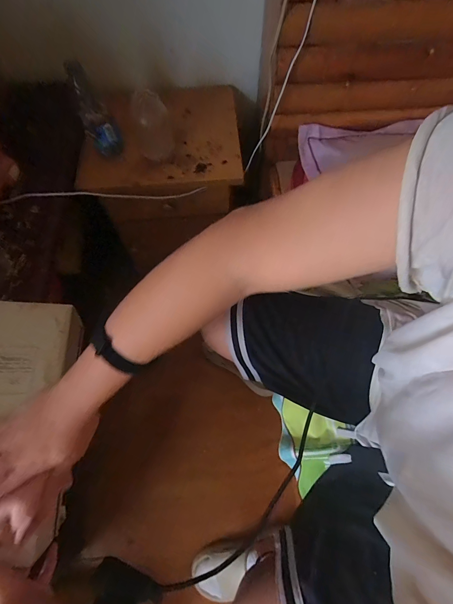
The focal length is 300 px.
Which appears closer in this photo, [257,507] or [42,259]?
[42,259]

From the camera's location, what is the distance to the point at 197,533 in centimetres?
80.4

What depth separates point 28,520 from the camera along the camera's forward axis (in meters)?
0.32

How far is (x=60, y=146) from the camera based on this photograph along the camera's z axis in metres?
0.69

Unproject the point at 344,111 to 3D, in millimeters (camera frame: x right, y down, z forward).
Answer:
(274, -443, 689)

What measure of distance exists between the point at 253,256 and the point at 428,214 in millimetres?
128

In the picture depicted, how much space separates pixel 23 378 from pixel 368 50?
79.0cm

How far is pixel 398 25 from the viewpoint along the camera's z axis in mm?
510

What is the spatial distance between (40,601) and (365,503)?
0.40 meters

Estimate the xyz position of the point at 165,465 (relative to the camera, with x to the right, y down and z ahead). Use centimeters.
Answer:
(-17.6, 47.1, 85.6)

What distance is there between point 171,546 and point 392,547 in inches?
28.63

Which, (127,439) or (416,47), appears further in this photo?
(127,439)

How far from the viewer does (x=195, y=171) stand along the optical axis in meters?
0.71

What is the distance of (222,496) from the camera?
0.83m

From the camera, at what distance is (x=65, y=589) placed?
28.64 inches

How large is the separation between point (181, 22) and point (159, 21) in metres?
0.07

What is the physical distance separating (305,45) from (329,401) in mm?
644

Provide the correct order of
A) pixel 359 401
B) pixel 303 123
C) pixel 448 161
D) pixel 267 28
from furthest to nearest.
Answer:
pixel 303 123
pixel 267 28
pixel 359 401
pixel 448 161

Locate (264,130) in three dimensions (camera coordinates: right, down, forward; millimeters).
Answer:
(91, -412, 714)

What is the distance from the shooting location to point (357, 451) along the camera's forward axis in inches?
18.77

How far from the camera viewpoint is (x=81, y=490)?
794 mm

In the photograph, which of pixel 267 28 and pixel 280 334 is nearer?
pixel 280 334

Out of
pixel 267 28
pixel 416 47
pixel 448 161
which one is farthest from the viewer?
pixel 267 28
